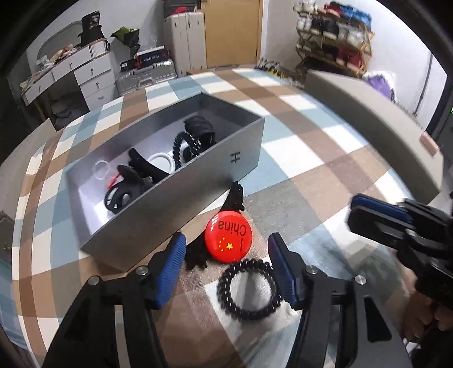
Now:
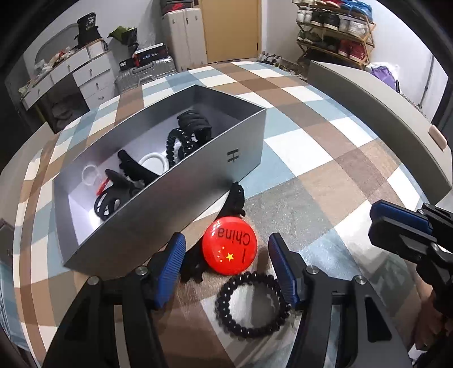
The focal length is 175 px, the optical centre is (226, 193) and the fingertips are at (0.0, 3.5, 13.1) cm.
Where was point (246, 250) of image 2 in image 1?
[243, 240]
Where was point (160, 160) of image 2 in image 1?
[167, 159]
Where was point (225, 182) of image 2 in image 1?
[226, 181]
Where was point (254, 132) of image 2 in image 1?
[253, 138]
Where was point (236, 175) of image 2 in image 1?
[236, 175]
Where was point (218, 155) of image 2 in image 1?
[221, 157]
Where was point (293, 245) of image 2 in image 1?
[286, 237]
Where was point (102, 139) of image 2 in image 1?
[114, 138]
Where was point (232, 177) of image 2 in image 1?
[233, 177]
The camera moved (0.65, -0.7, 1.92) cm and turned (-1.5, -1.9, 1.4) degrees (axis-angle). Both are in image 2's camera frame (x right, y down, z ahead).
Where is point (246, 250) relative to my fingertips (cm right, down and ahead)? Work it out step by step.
Match in image 1: (243, 240)
Lens distortion: too large to triangulate
Depth ≈ 11.6 cm
Right of the camera = (x - centre x) * depth / focal length = (246 - 226) * 11.6 / 175 = 1.3 cm
Down from the camera = (y - centre y) * depth / focal length = (250 - 193) * 11.6 / 175 = 3.8 cm
From the fingertips = (right, down, depth) - fingertips = (1.3, 3.8, 11.6) - (0.0, 3.5, 13.1) = (1.3, 0.3, -1.5) cm
Between the fingers? yes
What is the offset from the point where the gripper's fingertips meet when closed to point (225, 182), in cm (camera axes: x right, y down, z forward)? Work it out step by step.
Match in image 1: (226, 181)
Lens distortion: small
Corrected for the turn = (226, 181) rotated by (1.5, 1.9, -1.4) degrees = (231, 176)
Shift in x = 231 - 225 = 6 px, too small to triangulate
Depth ≈ 14.6 cm
Right of the camera = (x - centre x) * depth / focal length = (225 - 226) * 14.6 / 175 = -0.1 cm
Down from the camera = (y - centre y) * depth / focal length = (182 - 193) * 14.6 / 175 = -0.9 cm
From the fingertips = (right, down, depth) - fingertips = (-0.1, -0.9, 14.6) - (0.0, 3.5, 13.1) = (-0.1, -4.4, 1.5) cm
Between the fingers? no
